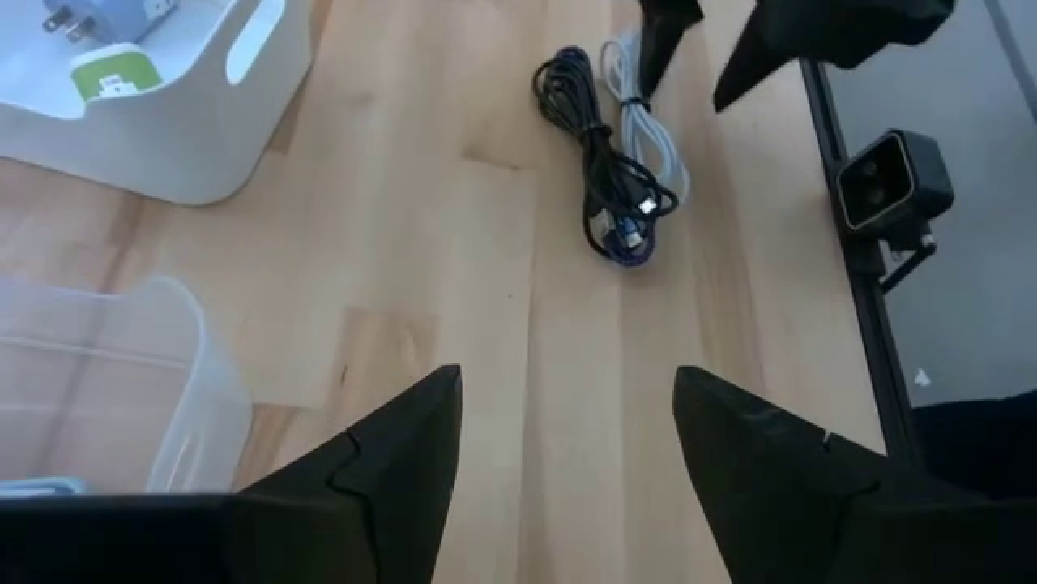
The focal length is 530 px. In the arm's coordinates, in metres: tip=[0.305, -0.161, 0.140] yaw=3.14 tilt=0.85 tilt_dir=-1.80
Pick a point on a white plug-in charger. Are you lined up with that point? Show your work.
White plug-in charger: at (127, 25)
Spot straight below the gripper: (471, 480)
Offset right in the image ≈ -0.188 m
Offset up in the image ≈ 0.209 m
Image right, in the arm's axes = (cos(yaw), sin(yaw)) = (cos(3.14), sin(3.14)) = (-1.000, 0.002)
Image up, in the arm's axes = (-sin(yaw), cos(yaw)) = (-0.002, -1.000)
Move = offset right × image right + offset up × image up = -0.188 × (-1.000, 0.002) + 0.209 × (-0.002, -1.000) = (0.188, -0.209) m
New position = tip + move = (0.305, -0.161) + (0.188, -0.209) = (0.493, -0.370) m
Length of the move = √(0.188² + (-0.209)²) = 0.281 m
Lined up (within 0.02 m)? 0.281 ≥ 0.02, so no
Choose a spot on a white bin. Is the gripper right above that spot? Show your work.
White bin: at (127, 404)
Spot straight below the gripper: (471, 480)
Offset right in the image ≈ -0.143 m
Offset up in the image ≈ 0.025 m
Image right, in the arm's axes = (cos(yaw), sin(yaw)) = (cos(3.14), sin(3.14)) = (-1.000, 0.002)
Image up, in the arm's axes = (-sin(yaw), cos(yaw)) = (-0.002, -1.000)
Move = offset right × image right + offset up × image up = -0.143 × (-1.000, 0.002) + 0.025 × (-0.002, -1.000) = (0.143, -0.025) m
New position = tip + move = (0.305, -0.161) + (0.143, -0.025) = (0.448, -0.186) m
Length of the move = √(0.143² + (-0.025)²) = 0.145 m
Lined up (within 0.02 m)? 0.145 ≥ 0.02, so no
